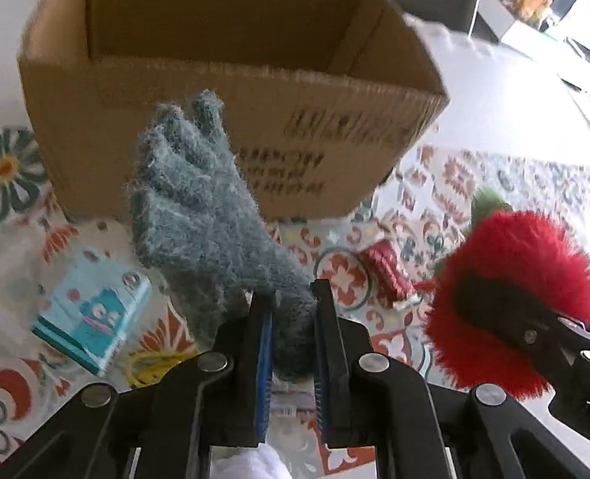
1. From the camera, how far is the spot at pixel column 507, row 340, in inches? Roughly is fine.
roughly 5 in
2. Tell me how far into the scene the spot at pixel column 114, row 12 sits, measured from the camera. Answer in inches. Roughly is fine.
roughly 9 in
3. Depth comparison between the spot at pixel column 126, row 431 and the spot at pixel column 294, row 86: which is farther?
the spot at pixel column 294, row 86
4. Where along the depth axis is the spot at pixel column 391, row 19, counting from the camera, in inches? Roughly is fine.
roughly 9 in
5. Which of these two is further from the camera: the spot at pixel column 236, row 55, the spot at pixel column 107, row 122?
the spot at pixel column 236, row 55
